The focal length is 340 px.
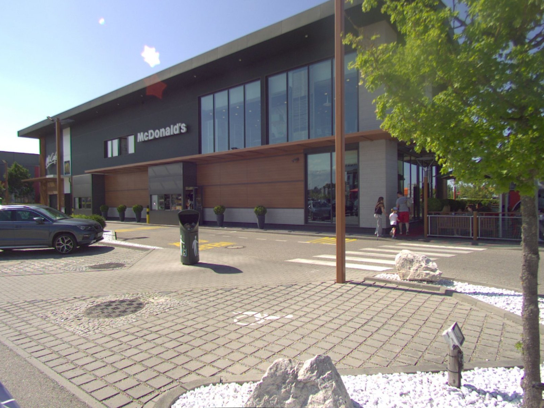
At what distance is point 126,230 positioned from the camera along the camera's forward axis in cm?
1933

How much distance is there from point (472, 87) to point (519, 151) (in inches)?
43.5

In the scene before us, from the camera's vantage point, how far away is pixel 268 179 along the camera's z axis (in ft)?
58.4

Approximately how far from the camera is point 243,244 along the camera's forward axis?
42.3 ft

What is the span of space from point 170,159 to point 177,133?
6.65 feet

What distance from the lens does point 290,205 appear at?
670 inches

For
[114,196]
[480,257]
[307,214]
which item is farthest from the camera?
[114,196]

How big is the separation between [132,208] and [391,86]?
85.2ft

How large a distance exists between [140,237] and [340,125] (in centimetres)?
1219

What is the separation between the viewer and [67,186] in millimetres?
32277

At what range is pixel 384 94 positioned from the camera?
2.75 m

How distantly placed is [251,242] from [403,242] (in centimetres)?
560

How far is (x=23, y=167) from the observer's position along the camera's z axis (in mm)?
69682

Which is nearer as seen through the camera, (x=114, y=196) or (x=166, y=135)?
(x=166, y=135)

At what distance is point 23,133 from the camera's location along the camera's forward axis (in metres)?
34.5

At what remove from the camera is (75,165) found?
31.2 metres

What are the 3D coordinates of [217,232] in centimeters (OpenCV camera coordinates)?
(-287, 145, 1762)

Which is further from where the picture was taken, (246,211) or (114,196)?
(114,196)

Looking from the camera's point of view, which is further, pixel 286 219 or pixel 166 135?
pixel 166 135

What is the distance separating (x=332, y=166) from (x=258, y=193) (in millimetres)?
4338

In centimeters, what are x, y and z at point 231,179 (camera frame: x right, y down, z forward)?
(-239, -136, 1942)

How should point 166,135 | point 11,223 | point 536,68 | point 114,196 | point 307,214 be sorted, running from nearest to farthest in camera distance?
point 536,68
point 11,223
point 307,214
point 166,135
point 114,196

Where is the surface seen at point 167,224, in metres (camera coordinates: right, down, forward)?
(-6.62, 1.28, 21.14)
